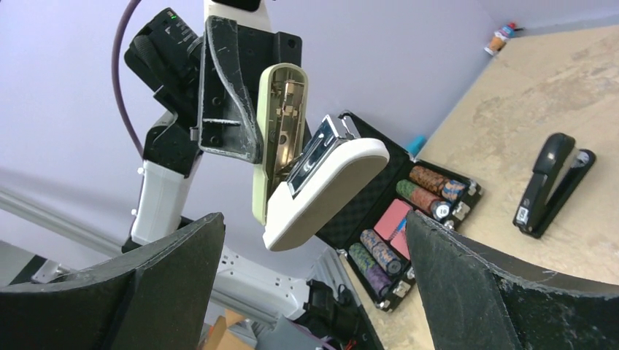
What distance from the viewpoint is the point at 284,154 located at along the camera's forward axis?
7.69 inches

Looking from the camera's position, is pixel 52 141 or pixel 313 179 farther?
pixel 52 141

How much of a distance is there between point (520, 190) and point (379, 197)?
322 millimetres

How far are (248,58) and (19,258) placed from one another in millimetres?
1249

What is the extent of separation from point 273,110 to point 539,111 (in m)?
0.591

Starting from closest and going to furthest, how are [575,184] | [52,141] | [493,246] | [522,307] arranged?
[522,307] < [575,184] < [493,246] < [52,141]

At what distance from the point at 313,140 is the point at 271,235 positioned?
2.54 inches

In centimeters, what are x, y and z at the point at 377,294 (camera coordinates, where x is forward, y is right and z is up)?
(61.2, 12.1, -22.4)

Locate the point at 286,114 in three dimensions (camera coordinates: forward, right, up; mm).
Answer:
(194, -18, 40)

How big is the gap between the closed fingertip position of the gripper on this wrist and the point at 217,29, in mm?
171

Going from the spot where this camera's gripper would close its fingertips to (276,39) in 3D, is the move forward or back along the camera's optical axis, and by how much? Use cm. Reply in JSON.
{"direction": "forward", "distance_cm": 10.7}

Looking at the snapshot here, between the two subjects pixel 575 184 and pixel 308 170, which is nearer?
pixel 308 170

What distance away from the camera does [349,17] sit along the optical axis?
0.747m

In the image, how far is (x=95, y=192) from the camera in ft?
2.474

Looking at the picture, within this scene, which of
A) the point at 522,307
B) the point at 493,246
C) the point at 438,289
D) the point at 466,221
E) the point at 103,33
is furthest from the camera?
the point at 103,33

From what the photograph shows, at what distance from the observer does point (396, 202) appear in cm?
74.0

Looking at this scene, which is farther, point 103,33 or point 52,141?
point 52,141

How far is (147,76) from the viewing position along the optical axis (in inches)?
12.28

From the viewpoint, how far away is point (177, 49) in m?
0.291

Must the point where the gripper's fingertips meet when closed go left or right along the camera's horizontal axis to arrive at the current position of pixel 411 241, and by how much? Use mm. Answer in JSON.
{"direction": "right", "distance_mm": 44}

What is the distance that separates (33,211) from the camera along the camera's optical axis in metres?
0.716

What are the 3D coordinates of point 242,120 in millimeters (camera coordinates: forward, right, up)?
(208, -48, 38)

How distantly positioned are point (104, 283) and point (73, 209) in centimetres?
87.6

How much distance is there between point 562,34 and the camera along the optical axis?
0.639 meters

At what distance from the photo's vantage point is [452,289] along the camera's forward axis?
0.096 meters

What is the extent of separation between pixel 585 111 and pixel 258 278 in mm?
613

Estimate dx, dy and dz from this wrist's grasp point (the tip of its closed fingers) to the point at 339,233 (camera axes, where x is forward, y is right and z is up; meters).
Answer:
(0.650, 0.061, -0.110)
